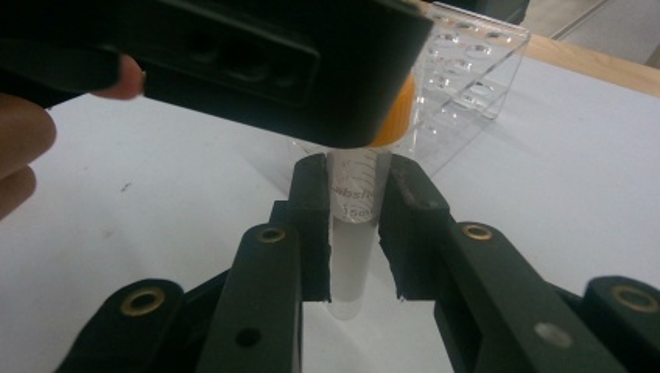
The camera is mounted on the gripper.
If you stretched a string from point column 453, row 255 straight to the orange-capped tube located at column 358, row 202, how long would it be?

around 24 mm

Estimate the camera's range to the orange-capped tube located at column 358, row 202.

around 81 mm

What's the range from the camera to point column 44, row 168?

around 262 mm

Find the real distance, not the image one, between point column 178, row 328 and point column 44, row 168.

around 288 mm

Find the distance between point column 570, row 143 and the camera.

around 255 mm

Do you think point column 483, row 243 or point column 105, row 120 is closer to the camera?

point column 483, row 243

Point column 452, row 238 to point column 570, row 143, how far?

around 246 mm

